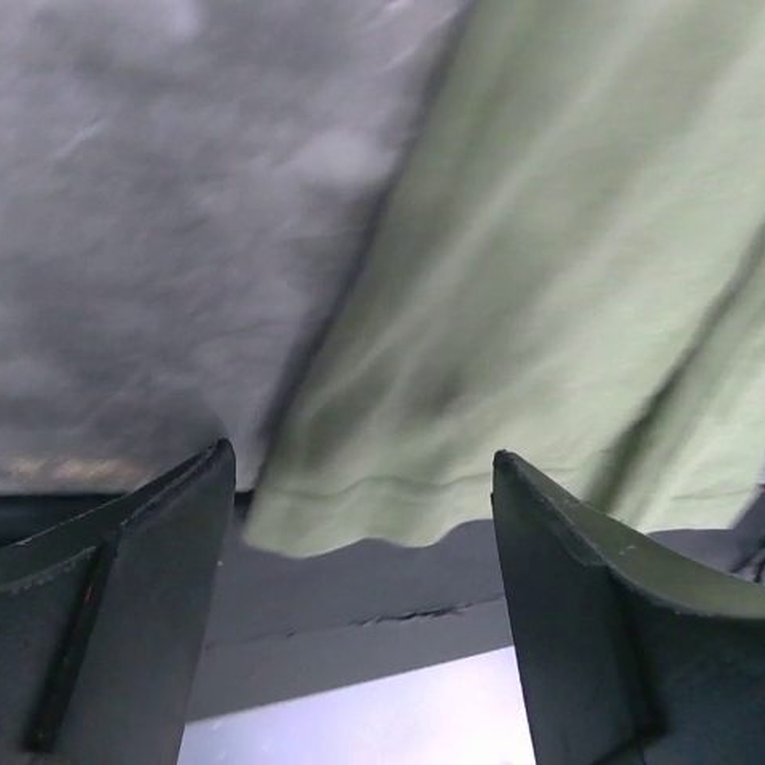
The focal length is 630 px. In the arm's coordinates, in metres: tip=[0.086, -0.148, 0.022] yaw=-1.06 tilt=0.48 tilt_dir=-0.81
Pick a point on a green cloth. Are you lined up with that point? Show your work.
Green cloth: at (635, 251)
Going straight down, the gripper lands at: (345, 433)
Error right in the image: about 0.082 m
Error up in the image: about 0.031 m
Image right, in the arm's axes = (cos(yaw), sin(yaw)) = (cos(-1.06), sin(-1.06)) = (0.489, -0.872)
Image up, in the arm's axes = (-sin(yaw), cos(yaw)) = (0.872, 0.489)
Move = error right * image right + error up * image up = 0.082 * (0.489, -0.872) + 0.031 * (0.872, 0.489) = (0.067, -0.056) m
Target = tip + move = (0.086, -0.148) + (0.067, -0.056) = (0.153, -0.204) m
Distance to move = sqrt(0.067^2 + (-0.056)^2) = 0.087 m
Lined up (within 0.02 m)? 0.087 >= 0.02, so no
